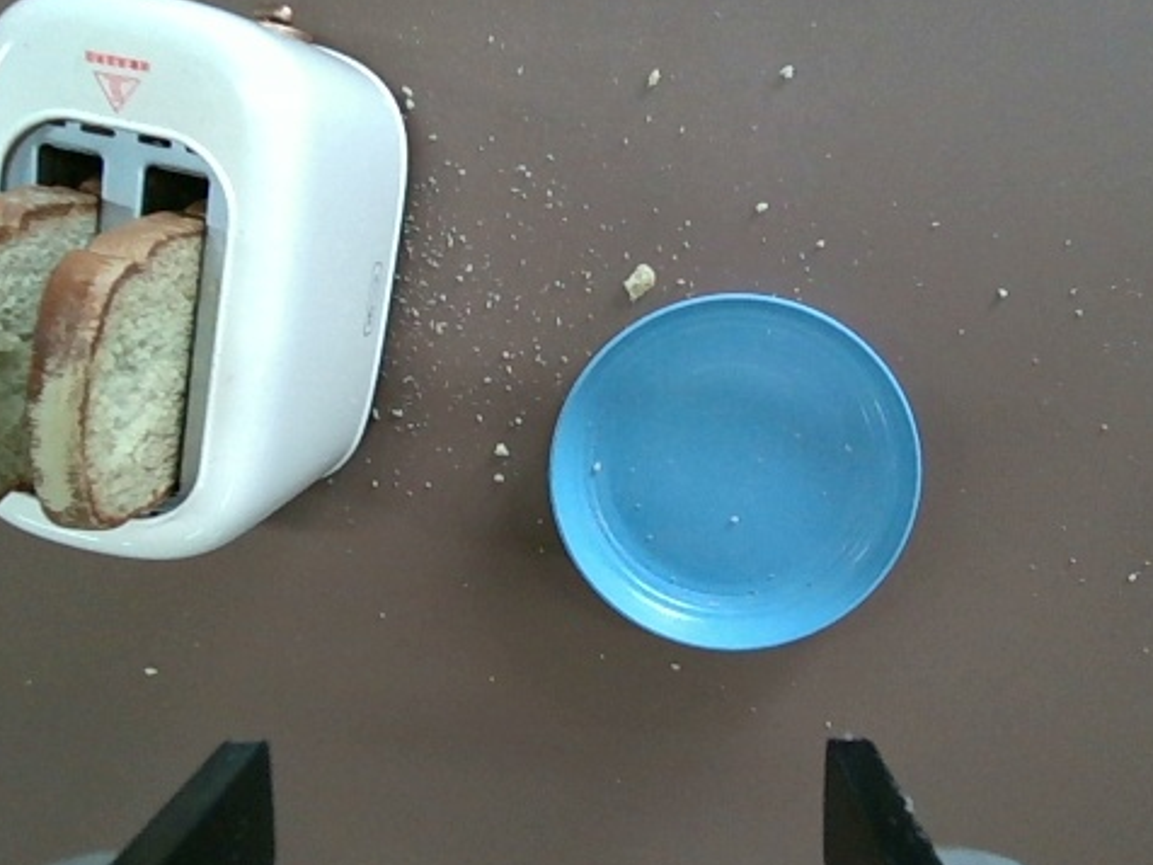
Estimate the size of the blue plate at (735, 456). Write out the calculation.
Real span ≈ 19.7 cm
Opposite edges: (551, 471), (919, 471)
Apparent span = 919 - 551 = 368 px
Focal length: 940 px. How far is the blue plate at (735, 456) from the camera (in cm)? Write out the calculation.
Depth = focal length * real span / apparent span = 940 * 19.7 / 368 = 50.3 cm
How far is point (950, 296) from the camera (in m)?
0.500
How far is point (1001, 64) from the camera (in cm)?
47.4
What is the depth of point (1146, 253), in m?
0.490
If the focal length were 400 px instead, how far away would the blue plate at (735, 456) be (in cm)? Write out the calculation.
Depth = focal length * real span / apparent span = 400 * 19.7 / 368 = 21.4 cm
